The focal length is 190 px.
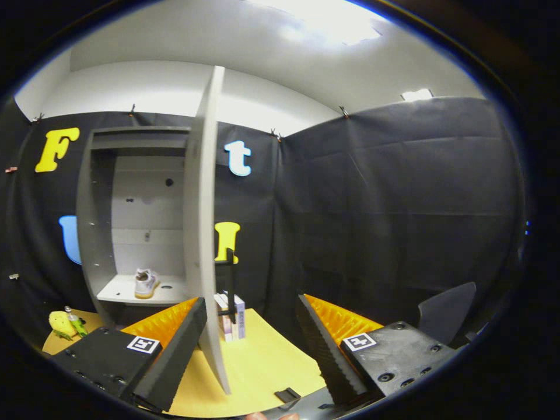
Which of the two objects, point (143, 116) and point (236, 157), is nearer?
point (143, 116)

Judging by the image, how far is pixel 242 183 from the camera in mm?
1122

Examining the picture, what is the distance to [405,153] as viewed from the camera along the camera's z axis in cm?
66.8

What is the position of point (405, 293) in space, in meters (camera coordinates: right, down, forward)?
(0.549, 0.383, 0.602)

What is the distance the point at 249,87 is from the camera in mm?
1255

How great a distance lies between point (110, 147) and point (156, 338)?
2.136 ft

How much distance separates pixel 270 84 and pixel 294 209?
133.1 centimetres

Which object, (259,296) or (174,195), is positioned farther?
(259,296)

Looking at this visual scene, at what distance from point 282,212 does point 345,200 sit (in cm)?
44.5

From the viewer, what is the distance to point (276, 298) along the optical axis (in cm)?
114.5

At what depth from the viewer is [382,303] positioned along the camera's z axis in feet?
2.203

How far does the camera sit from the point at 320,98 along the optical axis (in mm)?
1668

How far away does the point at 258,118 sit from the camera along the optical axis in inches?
49.64

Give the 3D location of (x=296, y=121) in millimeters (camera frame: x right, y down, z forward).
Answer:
(158, -848, 1448)

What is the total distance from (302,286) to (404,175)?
0.865 metres

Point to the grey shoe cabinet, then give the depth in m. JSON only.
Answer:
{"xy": [99, 233], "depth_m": 0.449}

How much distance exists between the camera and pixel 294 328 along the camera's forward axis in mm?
1006
